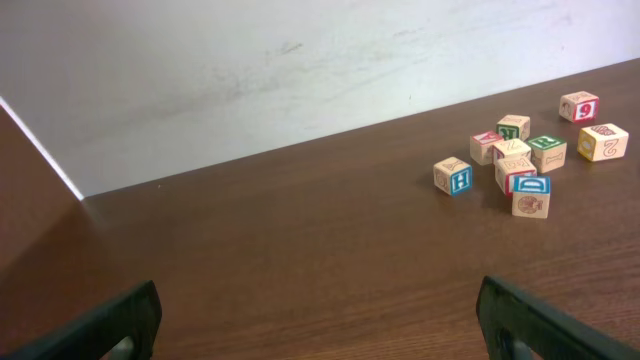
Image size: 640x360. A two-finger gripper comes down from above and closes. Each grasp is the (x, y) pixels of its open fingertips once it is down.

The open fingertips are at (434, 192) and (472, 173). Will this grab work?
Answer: Yes

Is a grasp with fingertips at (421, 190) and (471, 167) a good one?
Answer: Yes

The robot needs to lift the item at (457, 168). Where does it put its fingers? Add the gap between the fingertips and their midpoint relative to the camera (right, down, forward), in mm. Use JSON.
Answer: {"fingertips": [[430, 170], [489, 188]], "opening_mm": 80, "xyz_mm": [166, -2, 394]}

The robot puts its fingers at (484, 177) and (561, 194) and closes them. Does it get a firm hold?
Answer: Yes

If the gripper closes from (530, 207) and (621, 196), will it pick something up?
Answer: No

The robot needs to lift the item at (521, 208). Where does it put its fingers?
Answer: [[485, 199], [564, 187]]

